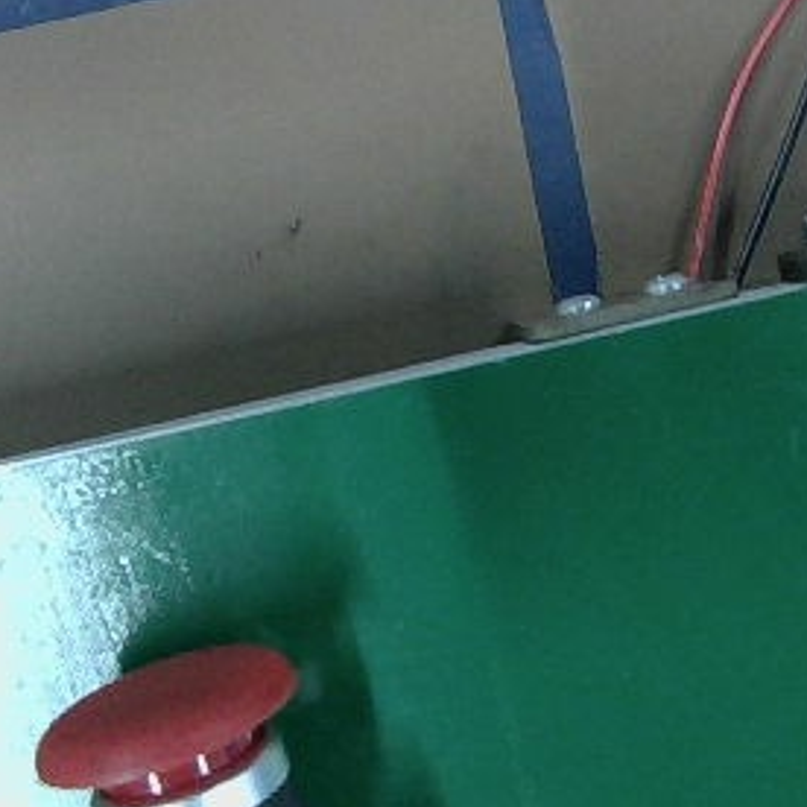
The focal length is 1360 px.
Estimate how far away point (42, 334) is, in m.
0.287
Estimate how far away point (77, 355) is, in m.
0.287
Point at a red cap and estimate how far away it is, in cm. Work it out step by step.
Pixel: (179, 723)
Opposite edges: (49, 783), (297, 672)
Span in pixels = √((297 − 49)² + (783 − 672)²) = 272 px
Actual span ≈ 4.0 cm
Depth = focal length × actual span ÷ span in pixels = 1360 × 4.0 ÷ 272 = 20.0 cm
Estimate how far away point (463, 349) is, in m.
0.284
